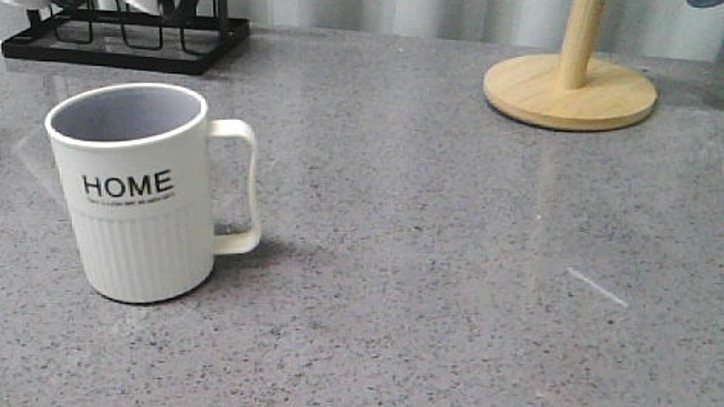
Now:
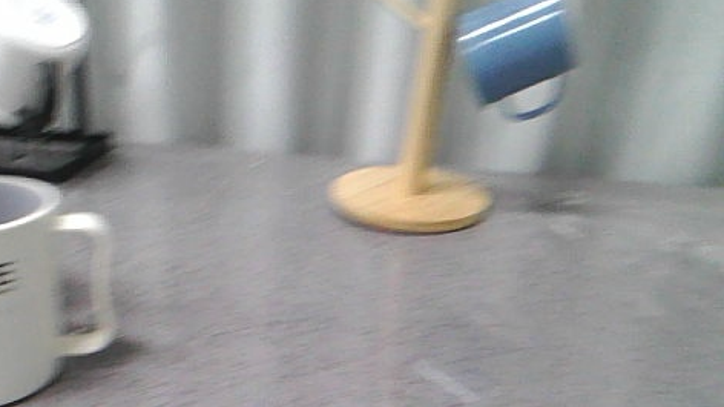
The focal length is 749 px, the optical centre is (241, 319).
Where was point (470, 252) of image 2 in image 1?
[633, 155]
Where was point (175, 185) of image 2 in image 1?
[316, 74]
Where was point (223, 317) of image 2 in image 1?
[369, 219]
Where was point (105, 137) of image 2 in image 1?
[242, 22]
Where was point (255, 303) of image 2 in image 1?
[401, 206]
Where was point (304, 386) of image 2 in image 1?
[452, 294]
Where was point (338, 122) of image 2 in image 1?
[492, 2]
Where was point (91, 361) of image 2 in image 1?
[244, 260]
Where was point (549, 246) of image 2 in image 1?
[723, 150]
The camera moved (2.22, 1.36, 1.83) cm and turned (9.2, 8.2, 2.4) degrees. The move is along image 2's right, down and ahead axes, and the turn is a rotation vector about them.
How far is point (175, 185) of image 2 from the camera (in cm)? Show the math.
In image 1: (316, 74)
Lens distortion: small
Corrected for the turn = (316, 74) rotated by (-9.2, -8.2, -2.4) degrees = (200, 202)
Disparity in x = 200 − 175 = 25 px
Pixels from centre = 200 − 241 = -41 px
Depth = (focal length × move right − pixels from centre × move ahead) ÷ disparity = (749 × 2.22 − (-41) × 1.83) ÷ 25 = (1662.78 − (-75.03)) ÷ 25 = 1737.81 ÷ 25 = 69.5 cm
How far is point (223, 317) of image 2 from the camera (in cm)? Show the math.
In image 1: (369, 219)
Lens distortion: small
Corrected for the turn = (369, 219) rotated by (-9.2, -8.2, -2.4) degrees = (258, 338)
Disparity in x = 258 − 223 = 35 px
Pixels from centre = 258 − 241 = 17 px
Depth = (focal length × move right − pixels from centre × move ahead) ÷ disparity = (749 × 2.22 − 17 × 1.83) ÷ 35 = (1662.78 − 31.11) ÷ 35 = 1631.67 ÷ 35 = 46.6 cm
